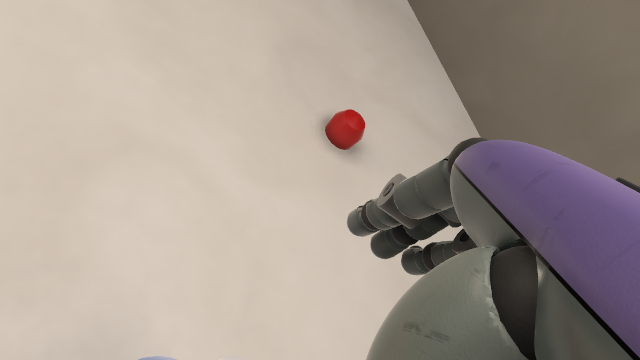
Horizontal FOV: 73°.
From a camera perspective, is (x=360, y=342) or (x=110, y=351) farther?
(x=360, y=342)

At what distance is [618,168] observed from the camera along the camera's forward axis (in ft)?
5.933

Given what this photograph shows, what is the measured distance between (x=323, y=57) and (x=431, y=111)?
1.234 ft

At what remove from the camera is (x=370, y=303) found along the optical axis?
31.06 inches

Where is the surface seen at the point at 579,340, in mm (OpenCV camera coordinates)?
(36, 22, 60)

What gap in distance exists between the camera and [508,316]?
7.4 centimetres

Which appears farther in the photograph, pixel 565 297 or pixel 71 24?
pixel 71 24

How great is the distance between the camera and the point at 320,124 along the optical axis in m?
0.968

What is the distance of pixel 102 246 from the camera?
1.923ft

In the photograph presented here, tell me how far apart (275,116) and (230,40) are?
204 mm

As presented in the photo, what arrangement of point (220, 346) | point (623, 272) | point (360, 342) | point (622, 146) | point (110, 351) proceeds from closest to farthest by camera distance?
point (623, 272) < point (110, 351) < point (220, 346) < point (360, 342) < point (622, 146)

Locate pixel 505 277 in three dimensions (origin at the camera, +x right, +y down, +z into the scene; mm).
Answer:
(33, 17, 77)

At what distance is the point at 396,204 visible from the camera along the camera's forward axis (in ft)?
0.527

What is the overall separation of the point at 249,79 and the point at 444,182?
2.721 ft

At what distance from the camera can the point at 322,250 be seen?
2.592 ft

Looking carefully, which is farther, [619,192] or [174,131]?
[174,131]

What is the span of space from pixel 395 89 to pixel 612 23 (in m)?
1.243

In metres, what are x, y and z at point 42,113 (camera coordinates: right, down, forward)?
(-0.403, -0.097, 0.633)

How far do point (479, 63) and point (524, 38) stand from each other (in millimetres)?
253

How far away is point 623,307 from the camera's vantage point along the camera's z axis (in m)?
0.057

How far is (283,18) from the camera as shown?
1099 mm

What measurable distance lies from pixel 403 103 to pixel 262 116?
0.489 meters

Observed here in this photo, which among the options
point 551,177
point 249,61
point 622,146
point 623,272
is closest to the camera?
point 623,272
